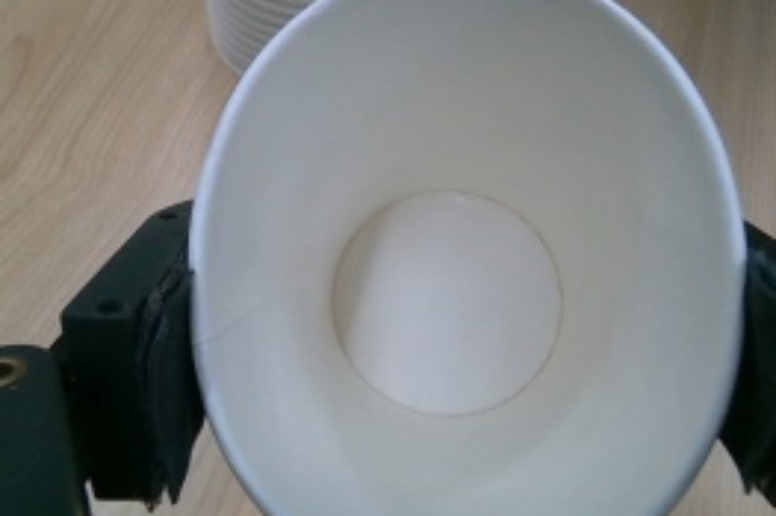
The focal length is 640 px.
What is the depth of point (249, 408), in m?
0.084
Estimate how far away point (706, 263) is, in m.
0.084
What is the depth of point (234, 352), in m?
0.087
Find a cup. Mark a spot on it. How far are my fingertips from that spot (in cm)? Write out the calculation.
Where the fingertips would meet: pixel (429, 241), depth ~ 11.2 cm
Cup: pixel (470, 275), depth ~ 12.9 cm
Ahead = object depth - fingertip depth = 12.9 - 11.2 = 1.7 cm
Right of the fingertips ~ 1.0 cm
Down from the fingertips ~ 0.7 cm
Distance = sqrt(ahead**2 + right**2 + down**2) = sqrt(1.7**2 + 1.0**2 + 0.7**2) = 2.1 cm
